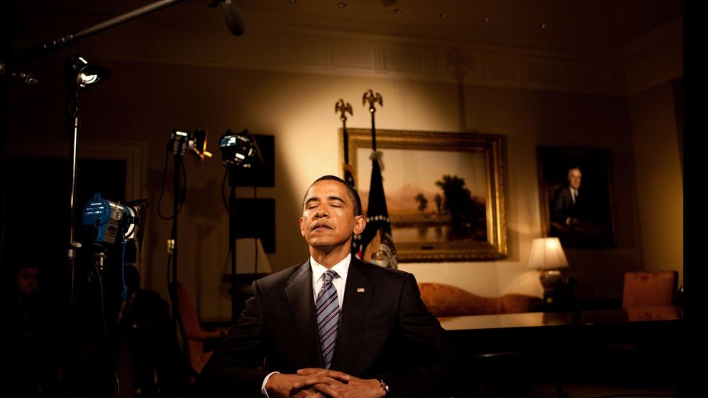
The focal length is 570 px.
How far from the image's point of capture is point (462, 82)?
663 centimetres

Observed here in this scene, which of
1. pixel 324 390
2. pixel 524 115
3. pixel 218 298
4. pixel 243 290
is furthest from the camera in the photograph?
pixel 524 115

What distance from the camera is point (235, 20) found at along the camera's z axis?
2524 mm

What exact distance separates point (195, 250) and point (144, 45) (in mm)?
2101

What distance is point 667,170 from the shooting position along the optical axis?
22.1ft

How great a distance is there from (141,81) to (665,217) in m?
5.96

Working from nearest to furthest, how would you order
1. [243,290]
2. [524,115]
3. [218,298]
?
[243,290]
[218,298]
[524,115]

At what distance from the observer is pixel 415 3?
5.82 meters

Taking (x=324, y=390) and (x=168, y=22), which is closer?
(x=324, y=390)

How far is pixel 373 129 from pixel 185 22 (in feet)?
7.38

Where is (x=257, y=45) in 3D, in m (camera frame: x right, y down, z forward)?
(-1.01, -1.61, 5.94)

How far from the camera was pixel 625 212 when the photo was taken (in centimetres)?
707

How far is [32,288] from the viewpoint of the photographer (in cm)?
402

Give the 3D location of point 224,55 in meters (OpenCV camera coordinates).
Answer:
(-1.33, -1.48, 5.83)

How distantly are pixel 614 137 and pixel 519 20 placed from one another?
2027 millimetres

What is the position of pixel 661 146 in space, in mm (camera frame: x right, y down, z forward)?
(3575, -609, 6820)

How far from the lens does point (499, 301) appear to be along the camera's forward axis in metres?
6.10

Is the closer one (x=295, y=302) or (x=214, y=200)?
(x=295, y=302)

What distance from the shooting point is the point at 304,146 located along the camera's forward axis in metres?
5.94

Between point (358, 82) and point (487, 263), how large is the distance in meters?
2.45

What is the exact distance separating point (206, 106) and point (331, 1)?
5.40ft

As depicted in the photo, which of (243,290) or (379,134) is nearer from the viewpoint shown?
(243,290)

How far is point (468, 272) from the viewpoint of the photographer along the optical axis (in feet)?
20.7
